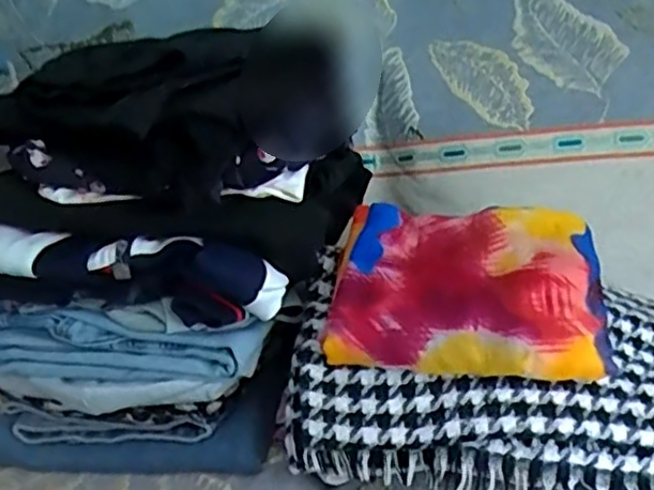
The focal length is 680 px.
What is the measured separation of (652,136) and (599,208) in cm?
9.2

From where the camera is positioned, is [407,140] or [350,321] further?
[407,140]

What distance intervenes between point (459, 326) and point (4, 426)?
440mm

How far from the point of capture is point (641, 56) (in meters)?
0.762

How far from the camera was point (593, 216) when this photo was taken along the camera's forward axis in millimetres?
742

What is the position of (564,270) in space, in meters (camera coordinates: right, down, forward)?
(0.193, 0.020, 0.553)

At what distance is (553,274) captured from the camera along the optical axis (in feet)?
1.810

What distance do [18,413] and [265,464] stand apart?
248 mm

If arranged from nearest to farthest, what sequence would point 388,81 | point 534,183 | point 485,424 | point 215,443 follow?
point 485,424, point 215,443, point 534,183, point 388,81

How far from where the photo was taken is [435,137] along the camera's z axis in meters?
0.797

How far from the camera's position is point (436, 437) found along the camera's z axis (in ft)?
1.672

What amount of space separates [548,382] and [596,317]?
0.206 feet

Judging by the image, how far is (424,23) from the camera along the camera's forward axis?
33.60 inches

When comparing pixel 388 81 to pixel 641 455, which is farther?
pixel 388 81

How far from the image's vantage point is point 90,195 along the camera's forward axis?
600mm

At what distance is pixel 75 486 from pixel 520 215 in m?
0.456

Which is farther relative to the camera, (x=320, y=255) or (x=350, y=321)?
(x=320, y=255)

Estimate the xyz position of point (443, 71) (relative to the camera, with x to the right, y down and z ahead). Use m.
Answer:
(0.138, -0.205, 0.806)

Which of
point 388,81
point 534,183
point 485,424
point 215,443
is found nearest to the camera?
point 485,424

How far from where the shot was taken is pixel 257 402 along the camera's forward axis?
628mm

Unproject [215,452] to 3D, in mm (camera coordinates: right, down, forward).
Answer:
(-97, 181, 601)

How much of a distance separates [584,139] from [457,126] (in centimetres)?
14.0

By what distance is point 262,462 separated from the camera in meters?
0.603
